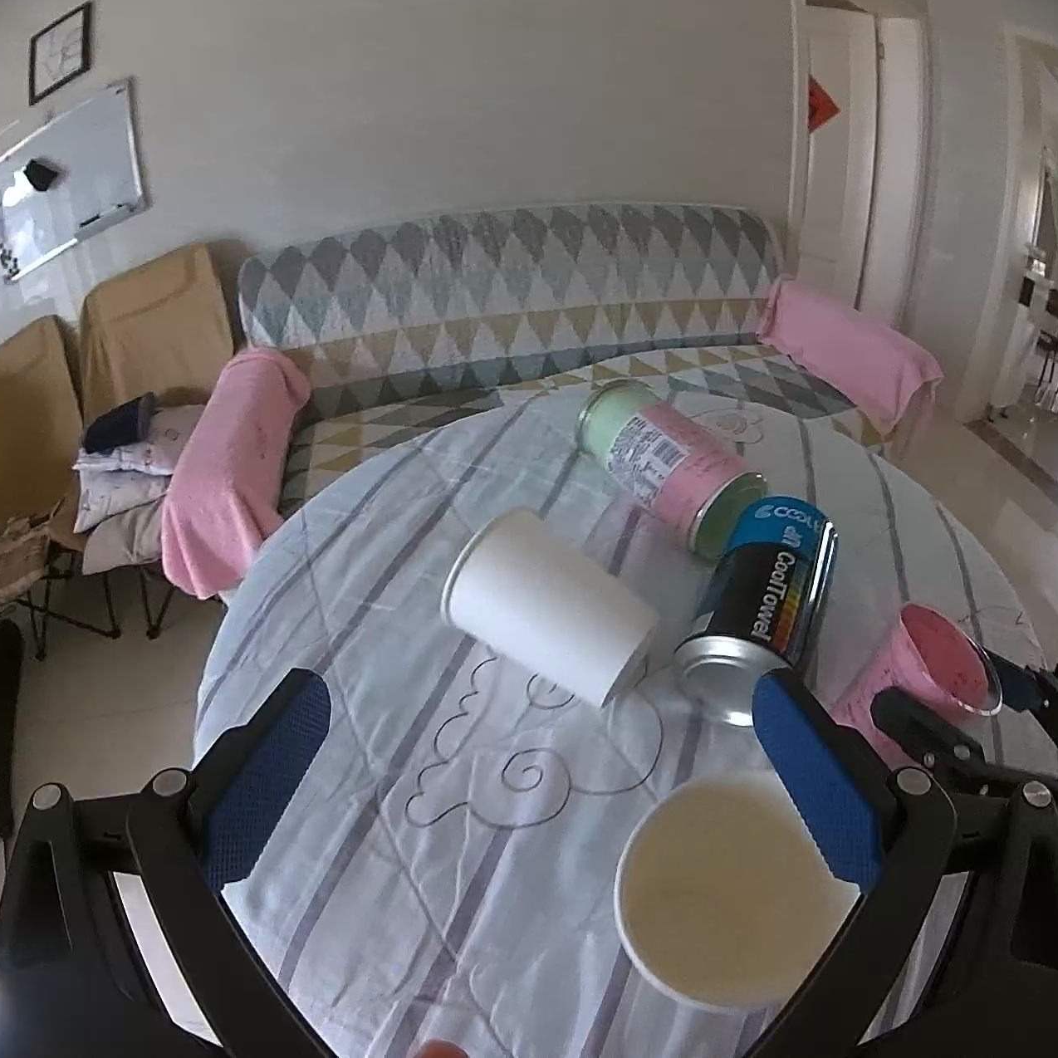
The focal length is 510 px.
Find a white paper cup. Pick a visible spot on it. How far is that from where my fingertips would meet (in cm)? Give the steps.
Where the fingertips would meet: at (536, 658), depth ≈ 13.1 cm
White paper cup: at (518, 591), depth ≈ 22.2 cm
Ahead = object depth - fingertip depth = 22.2 - 13.1 = 9.1 cm
Right of the fingertips ≈ -0.8 cm
Down from the fingertips ≈ -0.6 cm
Distance = sqrt(ahead^2 + right^2 + down^2) = sqrt(9.1^2 + (-0.8)^2 + (-0.6)^2) = 9.2 cm
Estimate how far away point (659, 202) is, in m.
1.34
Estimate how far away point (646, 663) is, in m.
0.25
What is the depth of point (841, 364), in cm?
118.9
